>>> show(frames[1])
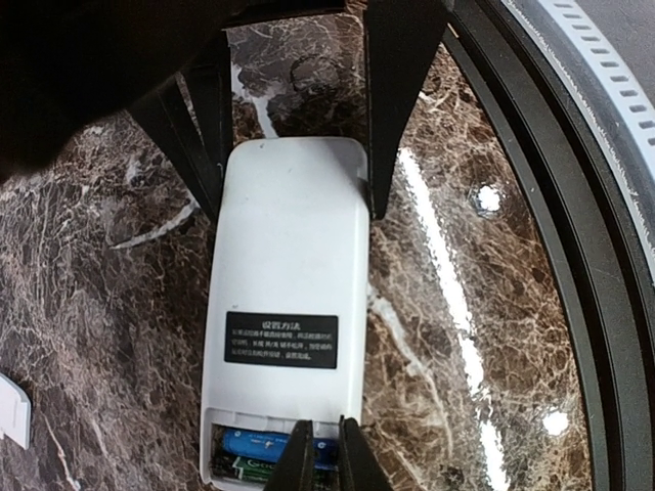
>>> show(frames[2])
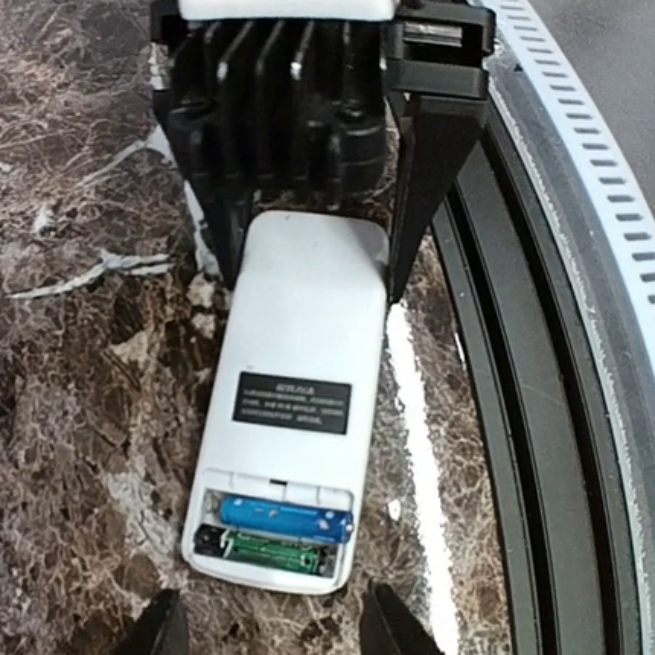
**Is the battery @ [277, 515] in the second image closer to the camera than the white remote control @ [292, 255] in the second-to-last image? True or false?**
False

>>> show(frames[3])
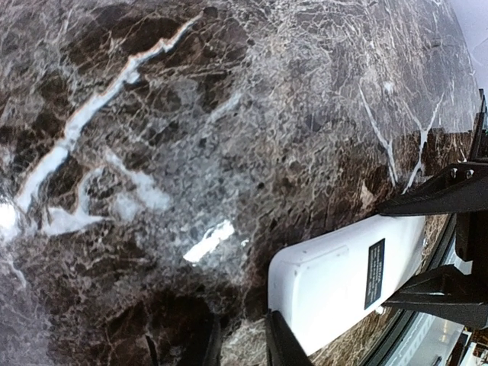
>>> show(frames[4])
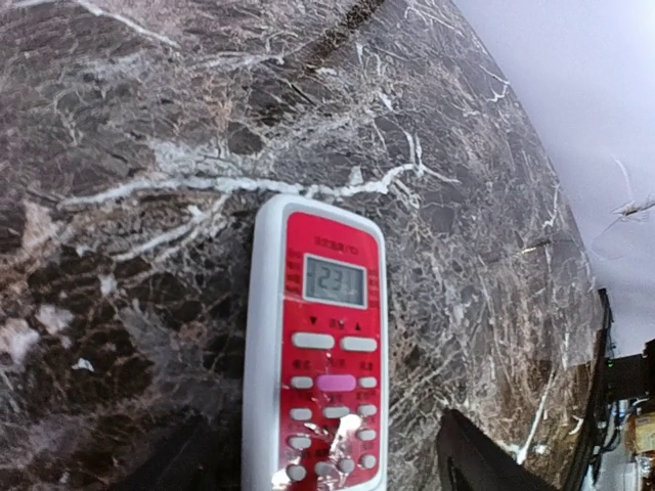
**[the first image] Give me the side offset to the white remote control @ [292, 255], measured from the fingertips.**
11 mm to the left

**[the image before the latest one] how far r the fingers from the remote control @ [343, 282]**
47 mm

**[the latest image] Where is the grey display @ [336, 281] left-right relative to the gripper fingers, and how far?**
3 mm to the right

